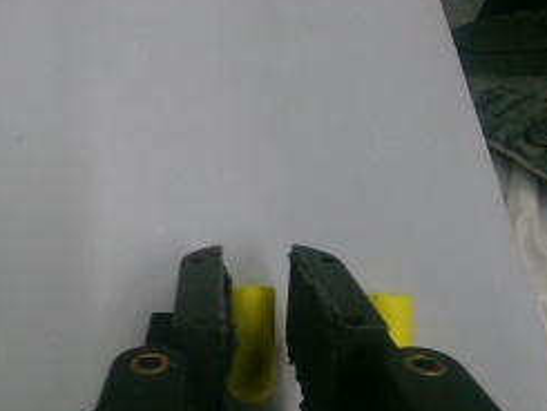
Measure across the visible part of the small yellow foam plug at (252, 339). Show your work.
Real size ≈ 2.4 cm
Opposite edges: (252, 287), (252, 403)
Size in pixels = 403 - 287 = 116 px
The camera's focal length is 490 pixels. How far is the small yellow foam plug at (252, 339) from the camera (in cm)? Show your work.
Distance from the camera = focal length × real size / size in pixels = 490 × 2.4 / 116 = 10.1 cm
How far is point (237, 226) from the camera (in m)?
0.126
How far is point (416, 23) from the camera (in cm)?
15.4
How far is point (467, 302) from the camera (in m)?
0.126
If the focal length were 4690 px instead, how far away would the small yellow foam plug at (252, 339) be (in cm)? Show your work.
Distance from the camera = focal length × real size / size in pixels = 4690 × 2.4 / 116 = 97.0 cm
